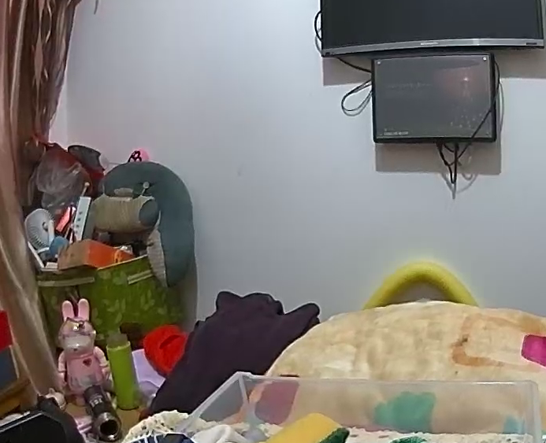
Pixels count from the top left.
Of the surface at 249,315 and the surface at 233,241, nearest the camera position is the surface at 249,315.
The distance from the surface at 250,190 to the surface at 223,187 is 0.12 metres.
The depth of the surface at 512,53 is 1.39 metres.
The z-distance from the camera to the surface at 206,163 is 1.94 metres.
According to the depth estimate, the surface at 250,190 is 1.87 metres from the camera.
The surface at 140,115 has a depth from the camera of 2.06 metres.
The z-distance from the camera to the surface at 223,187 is 1.92 metres.
